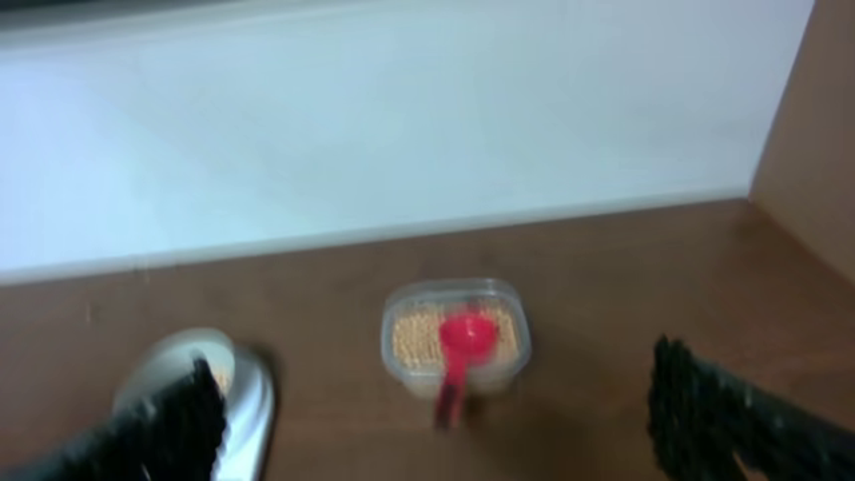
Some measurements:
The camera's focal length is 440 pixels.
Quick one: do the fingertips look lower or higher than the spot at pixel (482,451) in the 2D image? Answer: The fingertips are higher in the 2D image.
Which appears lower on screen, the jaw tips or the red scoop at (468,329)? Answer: The jaw tips are lower in the image.
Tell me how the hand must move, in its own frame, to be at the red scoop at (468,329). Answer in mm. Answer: You'd move 48 millimetres to the right, 224 millimetres down and 330 millimetres forward.
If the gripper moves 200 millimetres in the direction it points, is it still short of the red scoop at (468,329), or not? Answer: Yes.
